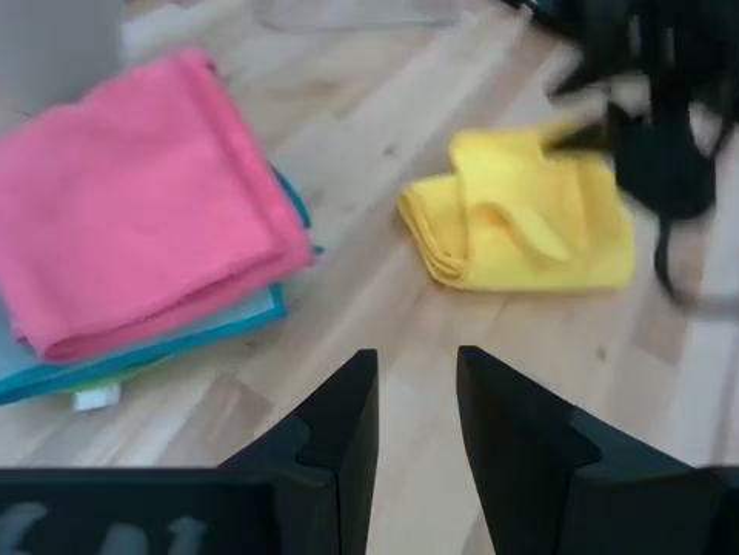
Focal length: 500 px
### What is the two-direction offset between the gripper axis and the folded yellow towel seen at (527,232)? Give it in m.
Right by 0.10 m and down by 0.03 m.

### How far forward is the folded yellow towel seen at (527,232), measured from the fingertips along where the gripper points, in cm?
24 cm.

